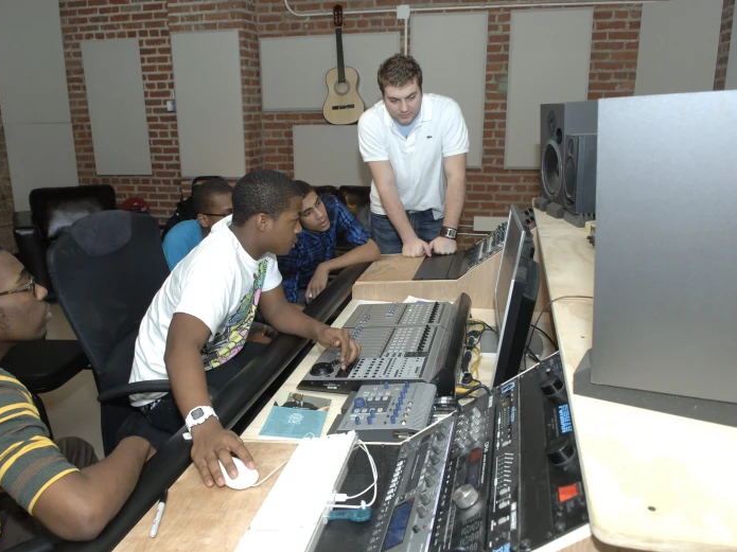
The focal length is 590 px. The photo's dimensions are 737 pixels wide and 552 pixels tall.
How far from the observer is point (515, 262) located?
50.7 inches

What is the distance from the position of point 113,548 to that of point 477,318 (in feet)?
4.48

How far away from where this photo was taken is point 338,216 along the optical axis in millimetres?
2724

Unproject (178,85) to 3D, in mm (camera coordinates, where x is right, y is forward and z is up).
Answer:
(-1617, 4953, 1625)

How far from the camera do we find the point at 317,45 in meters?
4.82

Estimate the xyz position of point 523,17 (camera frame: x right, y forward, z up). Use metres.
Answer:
(1.16, 4.41, 1.93)

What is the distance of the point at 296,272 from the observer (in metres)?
2.69

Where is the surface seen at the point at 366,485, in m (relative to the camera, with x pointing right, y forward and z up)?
(0.00, 1.00, -0.36)

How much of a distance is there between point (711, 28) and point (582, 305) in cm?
405

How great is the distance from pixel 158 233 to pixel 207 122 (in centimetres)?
312

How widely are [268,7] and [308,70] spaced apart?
624mm

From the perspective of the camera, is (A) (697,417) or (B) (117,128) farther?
(B) (117,128)

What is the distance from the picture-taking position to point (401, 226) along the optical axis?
2647 millimetres

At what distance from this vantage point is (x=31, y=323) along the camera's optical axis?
126 cm

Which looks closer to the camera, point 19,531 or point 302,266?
point 19,531

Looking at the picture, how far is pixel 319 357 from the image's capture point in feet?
5.23

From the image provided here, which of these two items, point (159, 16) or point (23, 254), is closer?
point (23, 254)

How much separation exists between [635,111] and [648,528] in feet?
1.47

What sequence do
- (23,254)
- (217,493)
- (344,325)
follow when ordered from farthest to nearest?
(23,254)
(344,325)
(217,493)

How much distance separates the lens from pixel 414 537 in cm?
81

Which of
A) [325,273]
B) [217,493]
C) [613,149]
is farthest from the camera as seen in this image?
[325,273]

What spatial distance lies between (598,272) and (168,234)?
233 centimetres

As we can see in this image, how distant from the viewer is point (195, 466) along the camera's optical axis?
1.13 meters
